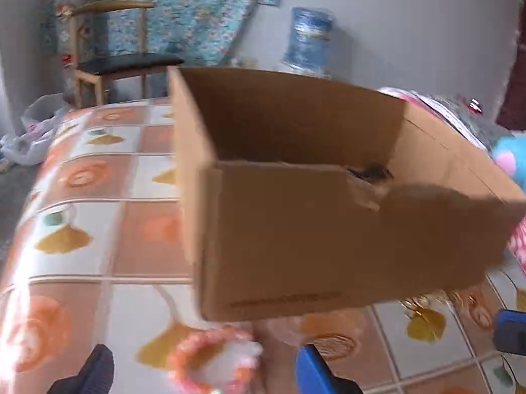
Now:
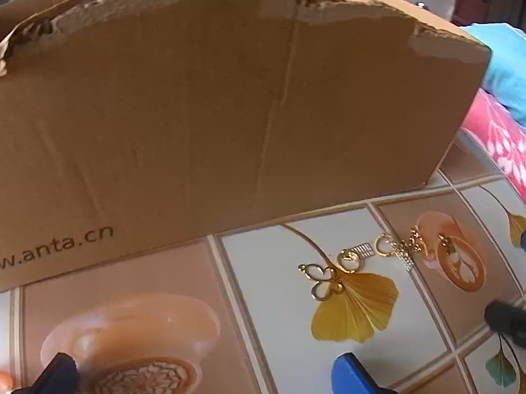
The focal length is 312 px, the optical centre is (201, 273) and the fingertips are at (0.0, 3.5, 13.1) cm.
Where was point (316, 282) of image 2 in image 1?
[408, 309]
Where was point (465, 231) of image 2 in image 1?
[486, 296]
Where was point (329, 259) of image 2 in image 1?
[413, 300]
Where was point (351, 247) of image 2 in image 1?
[425, 296]
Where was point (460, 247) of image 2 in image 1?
[481, 305]
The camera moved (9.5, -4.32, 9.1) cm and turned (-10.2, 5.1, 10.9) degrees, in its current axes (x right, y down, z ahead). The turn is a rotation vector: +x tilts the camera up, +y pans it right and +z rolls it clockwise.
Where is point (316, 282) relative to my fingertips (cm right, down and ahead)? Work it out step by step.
Match in image 1: (408, 309)
Lens distortion: large, but it has little effect on this depth
Corrected for the turn = (408, 309) rotated by (10.2, -5.1, -10.9) degrees = (369, 218)
Disparity in y = 218 - 282 = -64 px
Pixels from centre = 218 - 273 = -55 px
Depth = (focal length * move down - pixels from centre * move ahead) / disparity = (312 * (-4.32) - (-55) * 9.1) / (-64) = (-1347.84 - (-500.5)) / (-64) = -847.34 / (-64) = 13.2 cm
Right of the camera: about 5.2 cm
Down from the camera: about 0.4 cm
From the fingertips = (right, down, depth) - fingertips = (5.2, 0.4, 13.2) - (0.0, 3.5, 13.1) = (5.2, -3.1, 0.1) cm
Between the fingers? no
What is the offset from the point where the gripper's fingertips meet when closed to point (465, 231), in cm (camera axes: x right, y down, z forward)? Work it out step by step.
Match in image 1: (486, 296)
Lens distortion: large, but it has little effect on this depth
Corrected for the turn = (486, 296) rotated by (10.2, -5.1, -10.9) degrees = (437, 192)
Disparity in y = 192 - 231 = -39 px
Pixels from centre = 192 - 273 = -81 px
Depth = (focal length * move down - pixels from centre * move ahead) / disparity = (312 * (-4.32) - (-81) * 9.1) / (-39) = (-1347.84 - (-737.1)) / (-39) = -610.74 / (-39) = 15.7 cm
Right of the camera: about 18.4 cm
Down from the camera: about -3.0 cm
From the fingertips = (right, down, depth) - fingertips = (18.4, -3.0, 15.7) - (0.0, 3.5, 13.1) = (18.4, -6.5, 2.6) cm
Between the fingers? no
